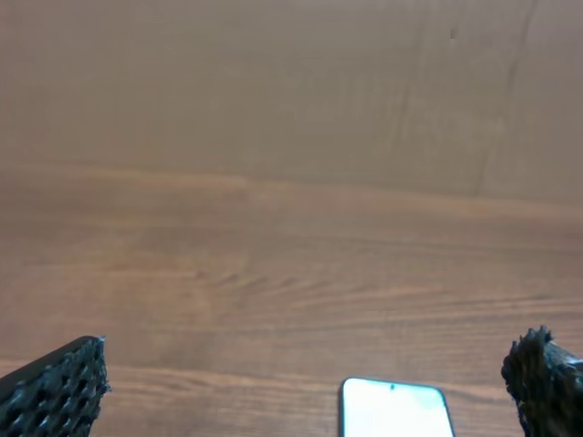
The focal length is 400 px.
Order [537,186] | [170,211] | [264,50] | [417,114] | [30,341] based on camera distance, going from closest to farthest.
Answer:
[30,341] < [170,211] < [264,50] < [417,114] < [537,186]

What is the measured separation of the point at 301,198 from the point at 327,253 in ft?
0.456

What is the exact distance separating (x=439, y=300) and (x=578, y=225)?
329 mm

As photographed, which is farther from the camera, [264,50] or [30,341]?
[264,50]

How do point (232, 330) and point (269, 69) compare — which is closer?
point (232, 330)

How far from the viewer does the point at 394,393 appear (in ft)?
0.934

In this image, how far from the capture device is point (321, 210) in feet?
1.791

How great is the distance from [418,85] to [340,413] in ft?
1.526

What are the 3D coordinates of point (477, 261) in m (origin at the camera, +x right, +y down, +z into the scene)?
(0.220, 0.051, 0.461)

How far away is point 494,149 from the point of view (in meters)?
0.606

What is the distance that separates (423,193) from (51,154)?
1.929ft

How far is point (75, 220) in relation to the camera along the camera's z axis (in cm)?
47.5

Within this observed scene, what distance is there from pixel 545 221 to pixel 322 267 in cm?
37.1

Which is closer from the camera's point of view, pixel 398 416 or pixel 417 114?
pixel 398 416

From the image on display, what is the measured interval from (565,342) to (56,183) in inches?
25.05

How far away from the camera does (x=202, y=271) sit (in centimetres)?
40.7

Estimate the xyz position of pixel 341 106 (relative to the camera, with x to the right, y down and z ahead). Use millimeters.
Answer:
(74, -165, 581)

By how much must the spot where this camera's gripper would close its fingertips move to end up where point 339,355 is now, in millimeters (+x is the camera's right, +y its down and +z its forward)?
(39, 78, 227)

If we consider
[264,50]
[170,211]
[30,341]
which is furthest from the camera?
[264,50]

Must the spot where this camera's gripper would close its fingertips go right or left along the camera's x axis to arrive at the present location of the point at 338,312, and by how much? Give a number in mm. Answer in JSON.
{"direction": "right", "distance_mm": 43}

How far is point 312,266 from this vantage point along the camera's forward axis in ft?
1.405

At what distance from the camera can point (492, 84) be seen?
0.565 metres

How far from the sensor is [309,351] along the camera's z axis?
32.4 centimetres

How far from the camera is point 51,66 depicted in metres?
0.562

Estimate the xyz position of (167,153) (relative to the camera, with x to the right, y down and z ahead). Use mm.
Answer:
(-193, -101, 616)

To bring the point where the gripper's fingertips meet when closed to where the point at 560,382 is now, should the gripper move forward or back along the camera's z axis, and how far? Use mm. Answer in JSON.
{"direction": "back", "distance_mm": 21}

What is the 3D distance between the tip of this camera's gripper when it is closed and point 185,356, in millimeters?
243
